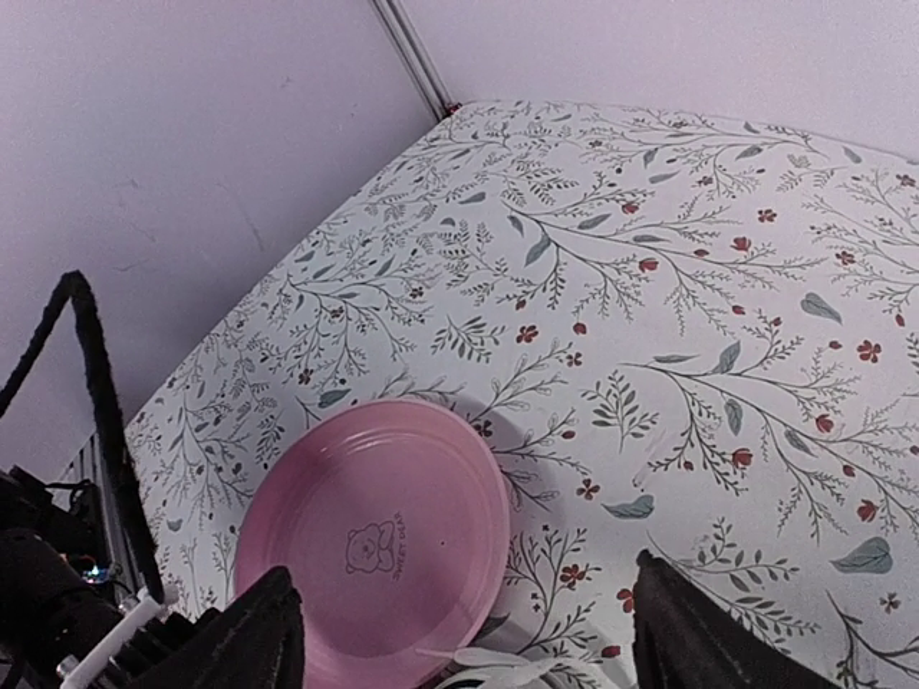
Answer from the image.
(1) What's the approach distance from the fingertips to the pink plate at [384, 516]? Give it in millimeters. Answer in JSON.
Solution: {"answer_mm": 159}
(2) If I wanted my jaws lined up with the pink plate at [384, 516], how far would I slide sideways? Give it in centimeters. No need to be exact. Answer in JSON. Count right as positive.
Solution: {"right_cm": -5}
